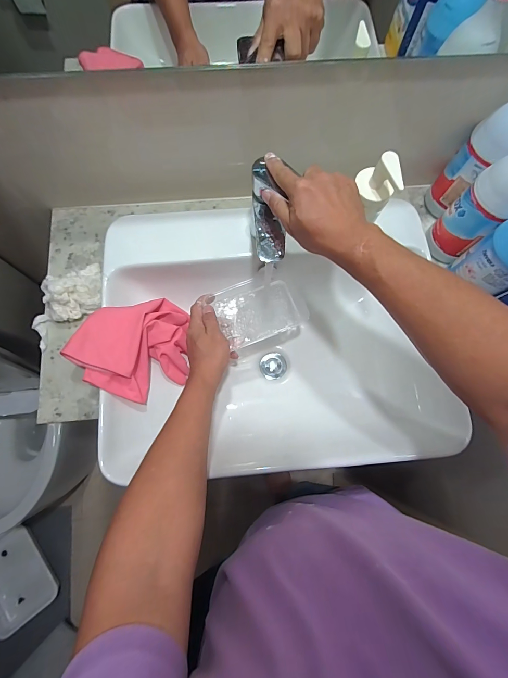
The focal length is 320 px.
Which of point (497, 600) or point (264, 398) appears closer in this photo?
point (497, 600)

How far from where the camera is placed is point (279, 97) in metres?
0.546

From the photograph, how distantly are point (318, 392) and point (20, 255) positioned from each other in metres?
0.708

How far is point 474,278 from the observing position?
49.7cm

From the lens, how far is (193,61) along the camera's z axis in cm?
63.8

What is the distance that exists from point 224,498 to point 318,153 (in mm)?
1170

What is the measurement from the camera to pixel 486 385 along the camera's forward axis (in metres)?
0.296

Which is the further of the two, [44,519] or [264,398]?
[44,519]

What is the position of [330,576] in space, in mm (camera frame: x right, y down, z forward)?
(68, 210, 285)

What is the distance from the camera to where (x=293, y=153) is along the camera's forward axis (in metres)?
0.616

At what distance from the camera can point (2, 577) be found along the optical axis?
1.104 m

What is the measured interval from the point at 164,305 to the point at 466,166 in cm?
54.1

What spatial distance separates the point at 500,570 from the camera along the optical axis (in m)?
0.240

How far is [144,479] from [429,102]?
2.345 ft

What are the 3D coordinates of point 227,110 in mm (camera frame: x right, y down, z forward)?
(-46, -399, 562)

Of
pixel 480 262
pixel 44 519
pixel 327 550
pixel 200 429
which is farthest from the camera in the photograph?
pixel 44 519

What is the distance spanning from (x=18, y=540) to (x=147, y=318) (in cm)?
118.0

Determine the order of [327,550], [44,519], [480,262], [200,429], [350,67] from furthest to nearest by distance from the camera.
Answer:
[44,519]
[350,67]
[480,262]
[200,429]
[327,550]

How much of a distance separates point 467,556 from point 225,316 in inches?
17.22

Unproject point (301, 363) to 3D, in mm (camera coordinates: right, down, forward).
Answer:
(95, 49, 641)

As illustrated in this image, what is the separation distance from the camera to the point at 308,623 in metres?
0.245

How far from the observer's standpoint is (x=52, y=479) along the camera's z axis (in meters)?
0.901

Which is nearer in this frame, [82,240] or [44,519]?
[82,240]
